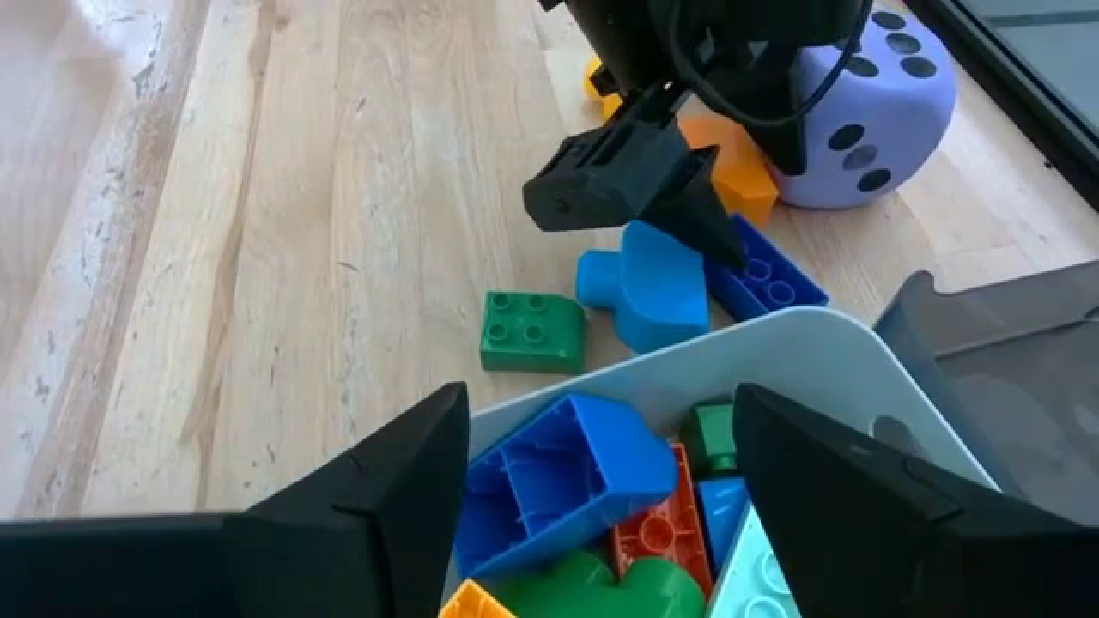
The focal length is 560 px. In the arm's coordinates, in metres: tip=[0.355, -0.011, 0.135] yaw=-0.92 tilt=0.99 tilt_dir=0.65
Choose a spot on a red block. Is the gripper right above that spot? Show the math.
Red block: pixel (661, 526)
Going straight down, the gripper lands at: (588, 501)
Offset right in the image ≈ 0.027 m
Offset up in the image ≈ 0.003 m
Image right, in the arm's axes = (cos(yaw), sin(yaw)) = (cos(-0.92), sin(-0.92)) = (0.606, -0.796)
Image up, in the arm's axes = (-sin(yaw), cos(yaw)) = (0.796, 0.606)
Move = offset right * image right + offset up * image up = 0.027 * (0.606, -0.796) + 0.003 * (0.796, 0.606) = (0.019, -0.020) m
Target = tip + move = (0.355, -0.011) + (0.019, -0.020) = (0.374, -0.031) m
Length of the move = sqrt(0.019^2 + (-0.020)^2) = 0.028 m
Lined up (within 0.02 m)? 0.028 >= 0.02, so no
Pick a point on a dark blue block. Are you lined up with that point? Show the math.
Dark blue block: pixel (766, 273)
Going straight down, the gripper lands at: (588, 501)
Offset right in the image ≈ 0.092 m
Offset up in the image ≈ 0.121 m
Image right, in the arm's axes = (cos(yaw), sin(yaw)) = (cos(-0.92), sin(-0.92)) = (0.606, -0.796)
Image up, in the arm's axes = (-sin(yaw), cos(yaw)) = (0.796, 0.606)
Move = offset right * image right + offset up * image up = 0.092 * (0.606, -0.796) + 0.121 * (0.796, 0.606) = (0.152, 0.000) m
Target = tip + move = (0.355, -0.011) + (0.152, 0.000) = (0.507, -0.011) m
Length of the move = sqrt(0.152^2 + 0.000^2) = 0.152 m
Lined up (within 0.02 m)? 0.152 >= 0.02, so no
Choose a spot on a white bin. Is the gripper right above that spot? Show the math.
White bin: pixel (825, 371)
Going straight down, the gripper lands at: (588, 501)
Offset right in the image ≈ 0.088 m
Offset up in the image ≈ 0.051 m
Image right, in the arm's axes = (cos(yaw), sin(yaw)) = (cos(-0.92), sin(-0.92)) = (0.606, -0.796)
Image up, in the arm's axes = (-sin(yaw), cos(yaw)) = (0.796, 0.606)
Move = offset right * image right + offset up * image up = 0.088 * (0.606, -0.796) + 0.051 * (0.796, 0.606) = (0.094, -0.039) m
Target = tip + move = (0.355, -0.011) + (0.094, -0.039) = (0.449, -0.050) m
Length of the move = sqrt(0.094^2 + (-0.039)^2) = 0.102 m
Lined up (within 0.02 m)? 0.102 >= 0.02, so no
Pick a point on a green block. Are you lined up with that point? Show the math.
Green block: pixel (713, 435)
Going straight down, the gripper lands at: (588, 501)
Offset right in the image ≈ 0.050 m
Offset up in the image ≈ 0.036 m
Image right, in the arm's axes = (cos(yaw), sin(yaw)) = (cos(-0.92), sin(-0.92)) = (0.606, -0.796)
Image up, in the arm's axes = (-sin(yaw), cos(yaw)) = (0.796, 0.606)
Move = offset right * image right + offset up * image up = 0.050 * (0.606, -0.796) + 0.036 * (0.796, 0.606) = (0.059, -0.018) m
Target = tip + move = (0.355, -0.011) + (0.059, -0.018) = (0.414, -0.029) m
Length of the move = sqrt(0.059^2 + (-0.018)^2) = 0.062 m
Lined up (within 0.02 m)? 0.062 >= 0.02, so no
